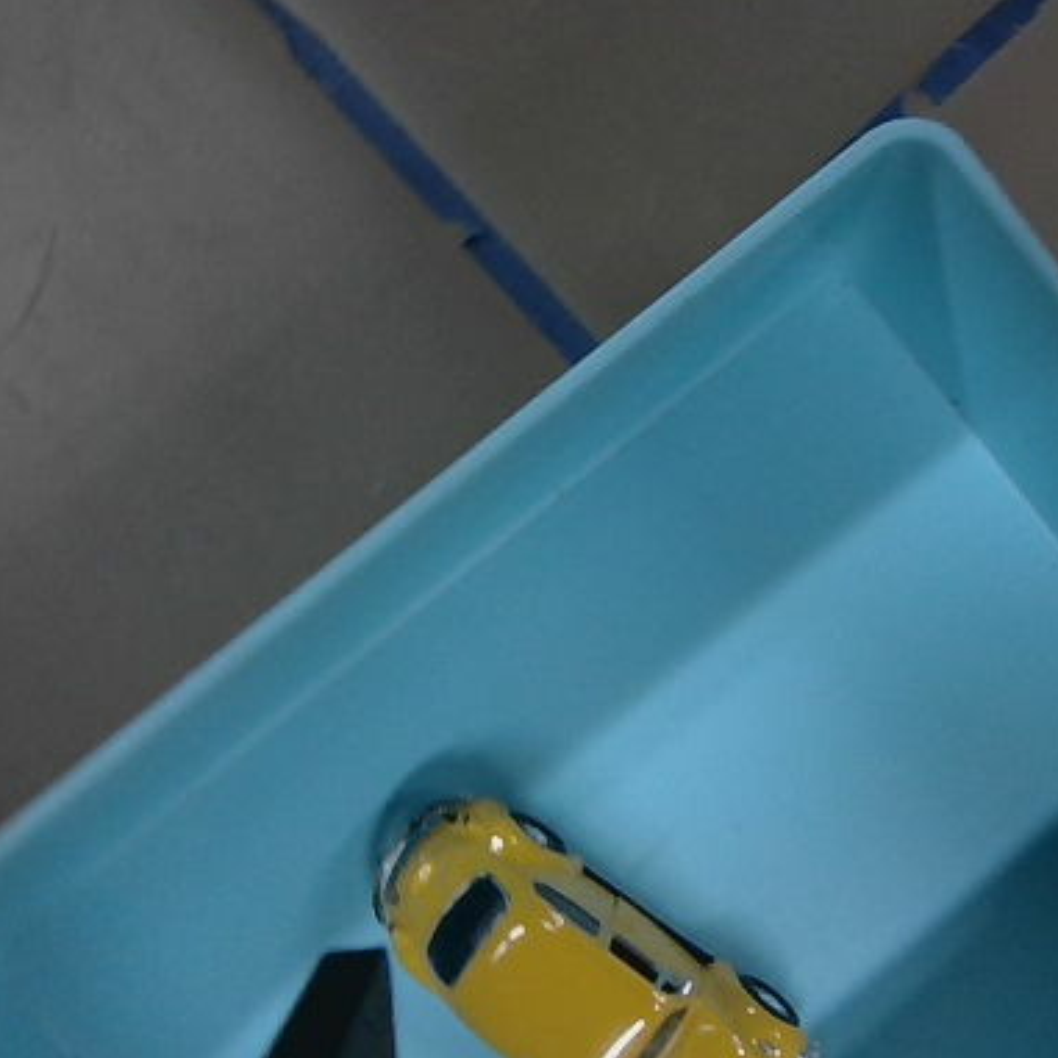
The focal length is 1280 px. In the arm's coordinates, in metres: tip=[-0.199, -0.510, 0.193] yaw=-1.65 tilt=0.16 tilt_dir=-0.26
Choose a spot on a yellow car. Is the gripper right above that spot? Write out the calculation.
Yellow car: pixel (598, 998)
Going straight down, the gripper lands at: (708, 762)
Gap right in the image ≈ -0.029 m
Gap up in the image ≈ -0.052 m
Image right, in the arm's axes = (cos(yaw), sin(yaw)) = (cos(-1.65), sin(-1.65)) = (-0.079, -0.997)
Image up, in the arm's axes = (-sin(yaw), cos(yaw)) = (0.997, -0.079)
Move = gap right * image right + gap up * image up = -0.029 * (-0.079, -0.997) + (-0.052) * (0.997, -0.079) = (-0.050, 0.033) m
New position = tip + move = (-0.199, -0.510) + (-0.050, 0.033) = (-0.249, -0.477) m
Distance to move = sqrt((-0.050)^2 + 0.033^2) = 0.060 m
Lined up (within 0.02 m)? 0.060 >= 0.02, so no
